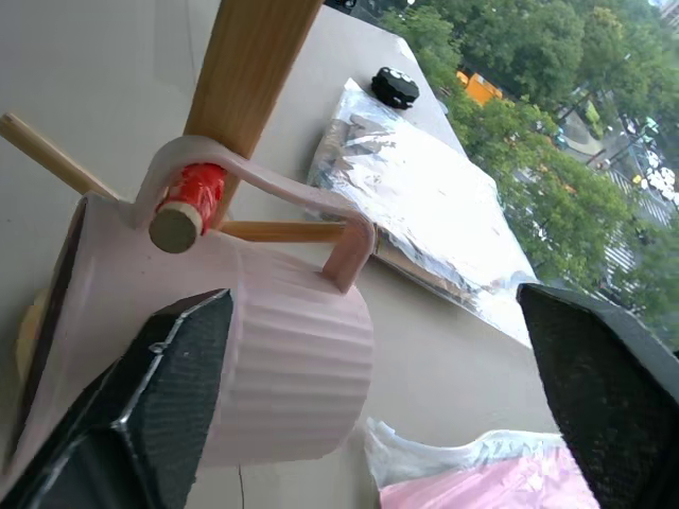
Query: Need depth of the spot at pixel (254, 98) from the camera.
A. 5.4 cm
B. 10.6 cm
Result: B
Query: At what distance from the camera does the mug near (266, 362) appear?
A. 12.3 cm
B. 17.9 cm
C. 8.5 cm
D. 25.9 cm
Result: A
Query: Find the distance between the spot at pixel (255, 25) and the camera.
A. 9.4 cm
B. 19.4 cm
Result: A
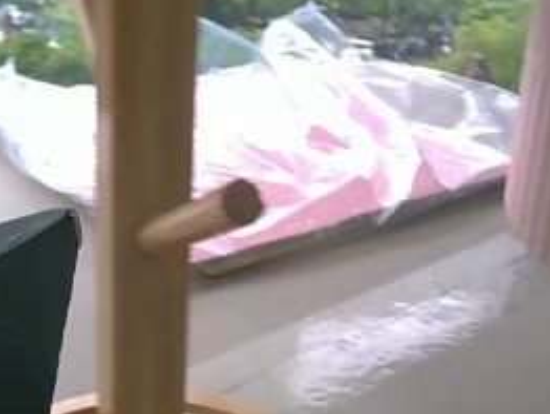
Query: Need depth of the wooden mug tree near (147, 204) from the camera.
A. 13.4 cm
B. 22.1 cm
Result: B
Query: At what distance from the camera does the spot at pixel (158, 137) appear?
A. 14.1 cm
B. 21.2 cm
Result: B
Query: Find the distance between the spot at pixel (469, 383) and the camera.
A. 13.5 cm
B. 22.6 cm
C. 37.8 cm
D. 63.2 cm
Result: C
